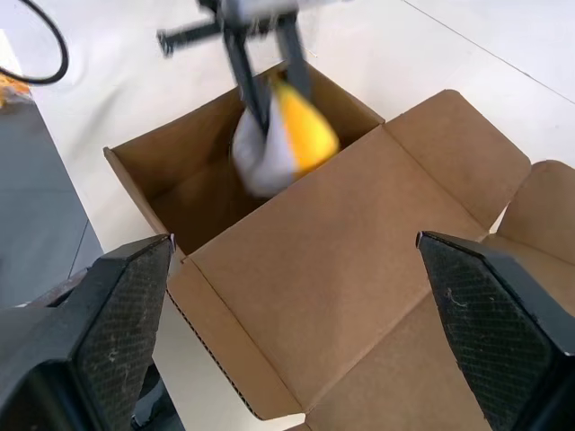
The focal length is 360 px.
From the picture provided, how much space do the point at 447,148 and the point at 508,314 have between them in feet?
0.54

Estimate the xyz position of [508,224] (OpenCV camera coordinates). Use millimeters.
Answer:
(148, 8, 232)

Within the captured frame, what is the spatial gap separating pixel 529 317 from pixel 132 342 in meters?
0.07

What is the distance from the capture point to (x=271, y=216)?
186 millimetres

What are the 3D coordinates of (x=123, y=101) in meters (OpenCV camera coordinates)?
(-0.143, -0.102, 0.324)

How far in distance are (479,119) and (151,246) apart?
202mm

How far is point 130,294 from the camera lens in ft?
0.24

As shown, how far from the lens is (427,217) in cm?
20.0

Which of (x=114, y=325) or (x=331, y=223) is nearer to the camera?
(x=114, y=325)

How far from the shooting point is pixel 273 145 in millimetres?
211

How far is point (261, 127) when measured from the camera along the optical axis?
0.21 metres

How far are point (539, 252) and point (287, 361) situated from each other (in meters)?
0.18

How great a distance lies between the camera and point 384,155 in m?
0.21

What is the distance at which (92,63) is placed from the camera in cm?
35.2

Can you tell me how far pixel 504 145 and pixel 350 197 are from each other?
9.6cm

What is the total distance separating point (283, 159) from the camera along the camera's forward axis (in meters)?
0.21

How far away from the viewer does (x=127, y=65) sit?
1.145 ft

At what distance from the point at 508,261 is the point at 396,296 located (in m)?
0.12

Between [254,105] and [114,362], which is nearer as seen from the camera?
[114,362]

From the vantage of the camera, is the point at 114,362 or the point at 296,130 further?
the point at 296,130

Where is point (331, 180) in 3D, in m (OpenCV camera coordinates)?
(0.027, -0.018, 0.198)
